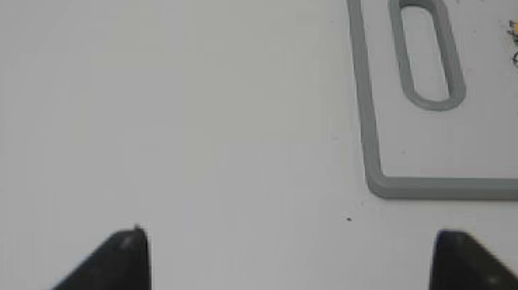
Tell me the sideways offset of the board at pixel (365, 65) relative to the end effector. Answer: right: 5.3 centimeters
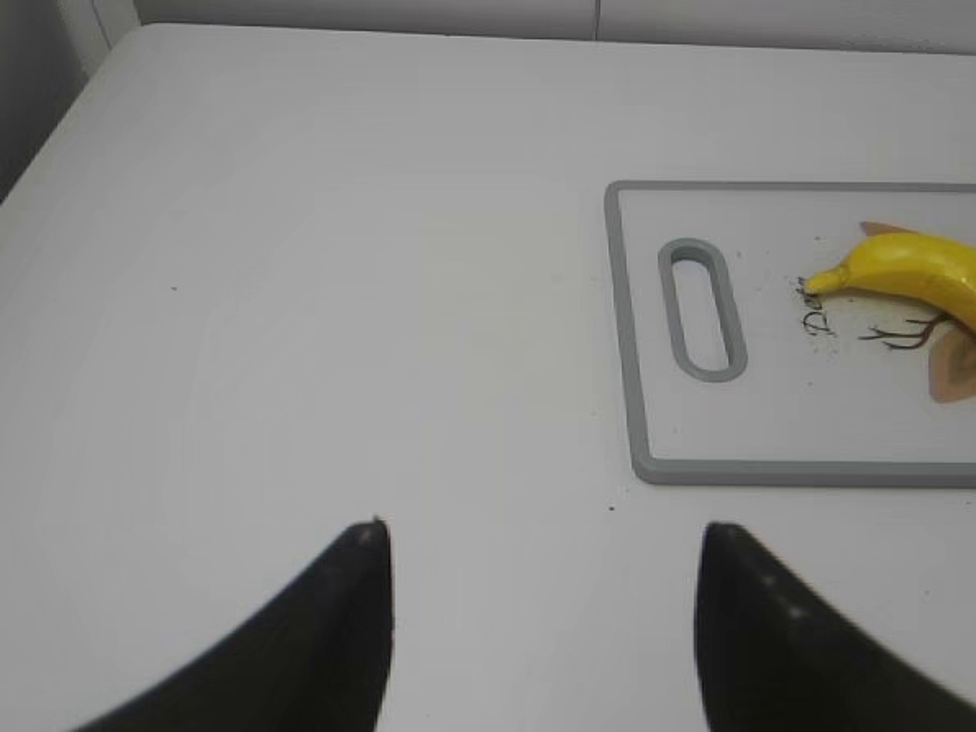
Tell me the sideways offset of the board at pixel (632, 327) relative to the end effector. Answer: right: 5.3 centimeters
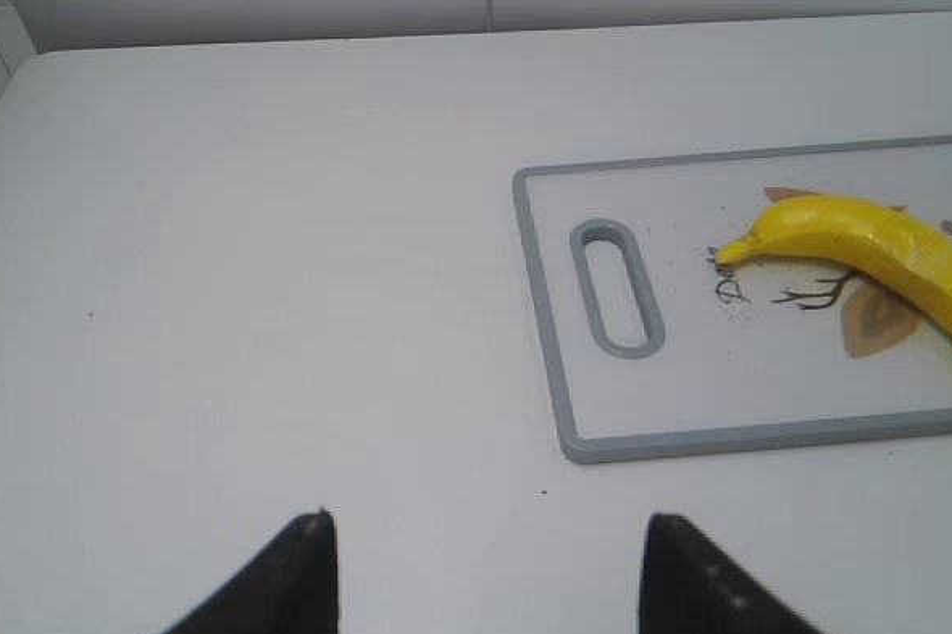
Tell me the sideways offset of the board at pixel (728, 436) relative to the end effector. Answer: right: 12.2 centimeters
